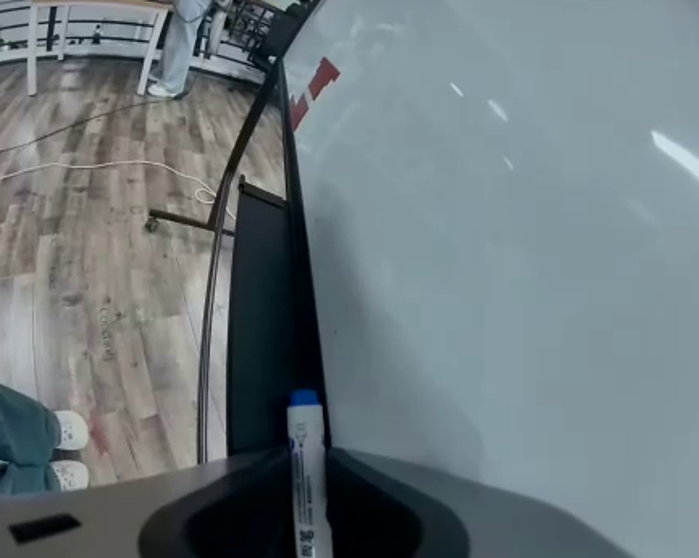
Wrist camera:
1. Estimate depth: pixel [96, 299].
about 63.0cm
2. Does pixel [218, 363] lie farther from the camera than pixel [87, 379]? (yes/no)
yes
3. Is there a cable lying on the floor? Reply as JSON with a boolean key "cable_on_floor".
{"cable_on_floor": true}
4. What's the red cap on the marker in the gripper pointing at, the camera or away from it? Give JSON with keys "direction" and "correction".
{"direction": "away from the camera", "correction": "the cap is blue, not red"}
5. Which has the lower depth value, pixel [128, 145] or pixel [297, 505]?
pixel [297, 505]
6. How far away does the whiteboard marker at pixel [309, 529] sit from the point where this was shot?
about 7.0cm
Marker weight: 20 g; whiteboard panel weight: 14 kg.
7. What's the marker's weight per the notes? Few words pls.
20 g
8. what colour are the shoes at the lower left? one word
White
